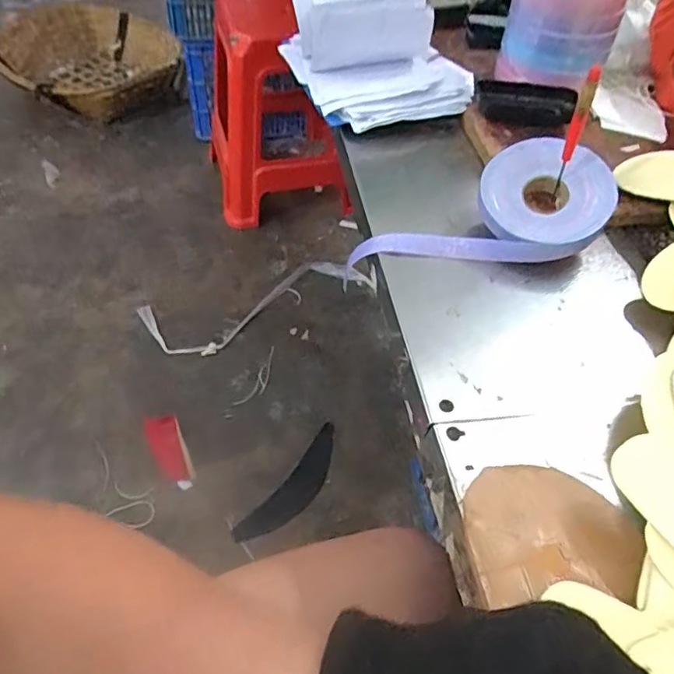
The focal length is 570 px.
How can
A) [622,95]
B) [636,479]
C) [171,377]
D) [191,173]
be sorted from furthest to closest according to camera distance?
[191,173]
[171,377]
[622,95]
[636,479]

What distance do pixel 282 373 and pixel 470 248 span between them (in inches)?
33.24

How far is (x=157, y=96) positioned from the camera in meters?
1.900

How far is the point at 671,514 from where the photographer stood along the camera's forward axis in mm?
319

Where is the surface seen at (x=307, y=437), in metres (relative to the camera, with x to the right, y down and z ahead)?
(-0.062, 0.207, 1.178)

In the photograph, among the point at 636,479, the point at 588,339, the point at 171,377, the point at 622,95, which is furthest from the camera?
the point at 171,377

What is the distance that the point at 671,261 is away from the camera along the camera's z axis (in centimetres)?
45.8

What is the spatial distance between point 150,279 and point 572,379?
1.212m

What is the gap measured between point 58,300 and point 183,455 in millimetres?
522

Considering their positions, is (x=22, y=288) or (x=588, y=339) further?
(x=22, y=288)

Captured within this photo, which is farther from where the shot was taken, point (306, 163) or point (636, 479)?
point (306, 163)

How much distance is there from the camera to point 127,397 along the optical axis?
4.113 feet

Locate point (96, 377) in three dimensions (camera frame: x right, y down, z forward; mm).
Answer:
(-537, 89, 1278)

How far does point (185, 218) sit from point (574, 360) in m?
1.351

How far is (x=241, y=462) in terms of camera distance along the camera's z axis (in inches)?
45.59

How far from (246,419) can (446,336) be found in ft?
2.746

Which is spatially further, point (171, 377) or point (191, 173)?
point (191, 173)

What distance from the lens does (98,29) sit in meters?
2.215

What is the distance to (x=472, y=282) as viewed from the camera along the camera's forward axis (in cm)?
48.1

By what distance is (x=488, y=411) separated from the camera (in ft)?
1.320

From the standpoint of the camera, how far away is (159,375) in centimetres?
128.3

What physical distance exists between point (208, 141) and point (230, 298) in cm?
63.0

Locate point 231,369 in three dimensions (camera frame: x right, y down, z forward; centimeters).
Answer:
(-23.8, 7.3, 129.2)
